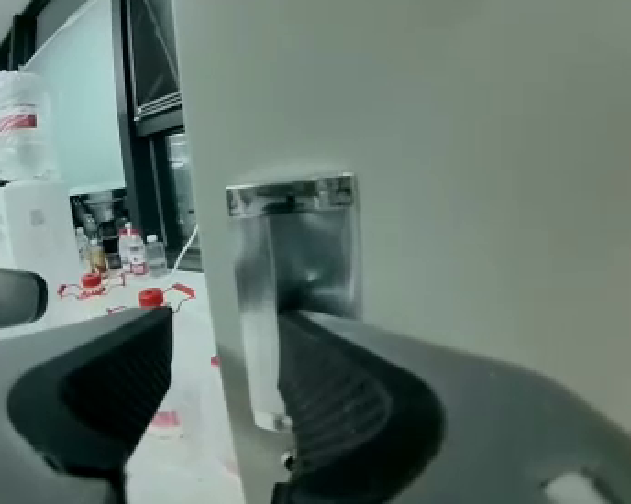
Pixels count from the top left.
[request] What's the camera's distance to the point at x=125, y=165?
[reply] Around 100.0 cm.
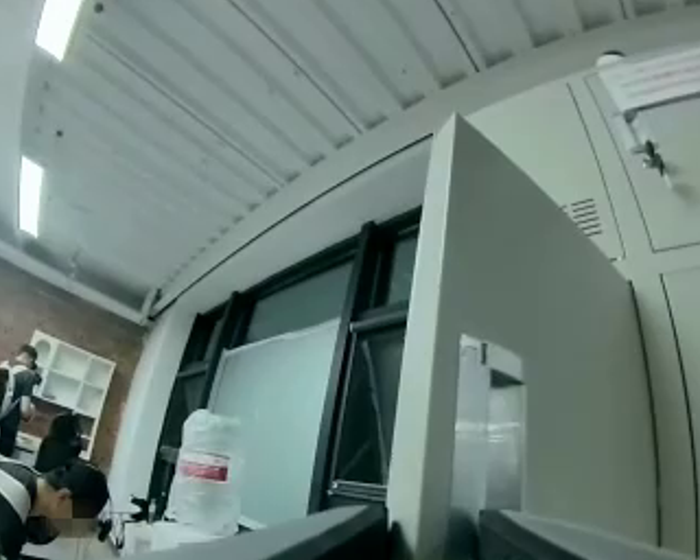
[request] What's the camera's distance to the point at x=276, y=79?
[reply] Around 177.8 cm.
